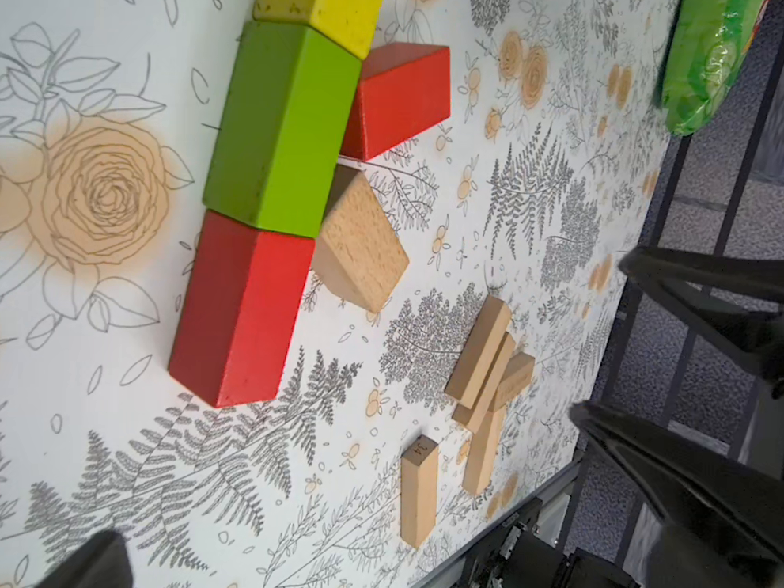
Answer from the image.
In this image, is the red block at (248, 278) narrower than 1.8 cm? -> No.
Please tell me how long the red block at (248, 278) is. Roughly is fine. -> 6 cm.
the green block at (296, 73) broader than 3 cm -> Yes.
